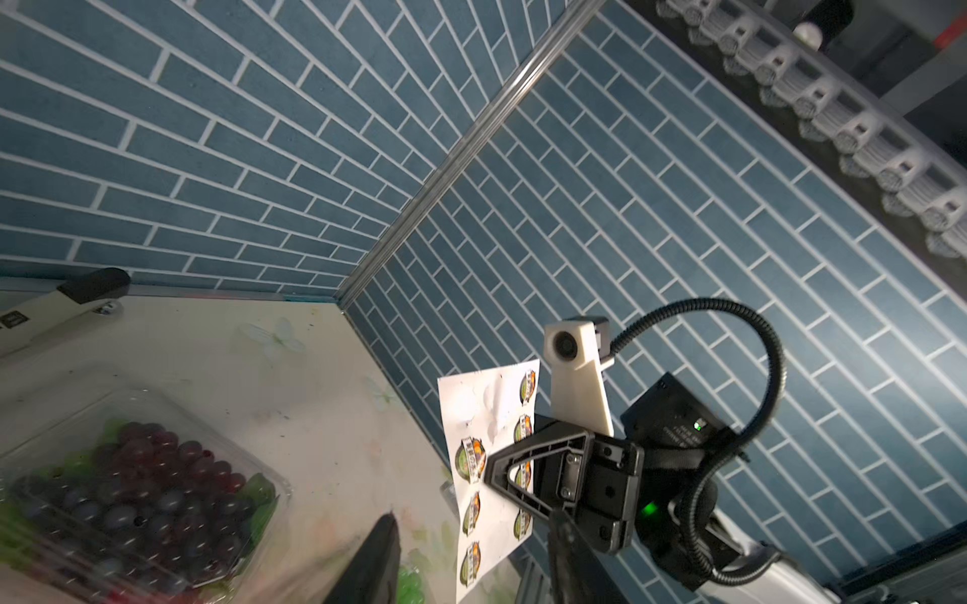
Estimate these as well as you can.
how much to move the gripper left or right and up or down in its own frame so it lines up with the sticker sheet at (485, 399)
The gripper should go 0.7 cm to the right and 4.2 cm down.
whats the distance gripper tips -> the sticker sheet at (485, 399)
Looks like 10.9 cm.
